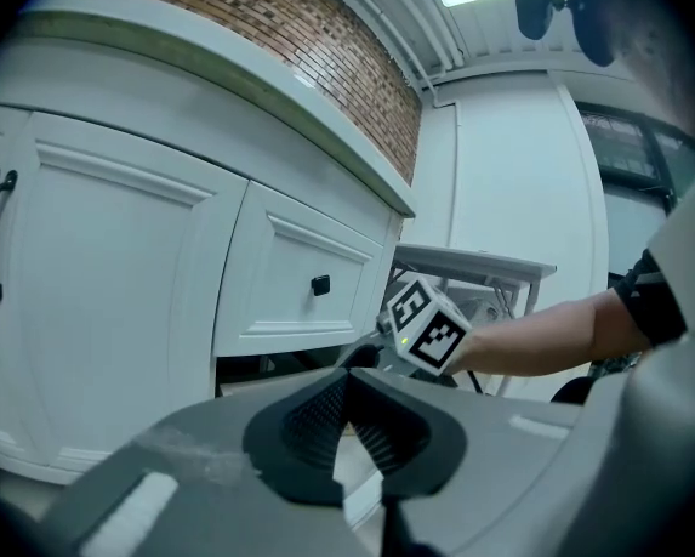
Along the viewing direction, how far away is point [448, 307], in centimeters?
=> 16.9 centimeters
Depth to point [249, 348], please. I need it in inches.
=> 8.8 inches
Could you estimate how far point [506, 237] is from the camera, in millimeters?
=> 830 millimeters
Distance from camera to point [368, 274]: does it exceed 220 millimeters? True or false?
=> true
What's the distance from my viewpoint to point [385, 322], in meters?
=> 0.225 meters
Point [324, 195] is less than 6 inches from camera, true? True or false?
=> false
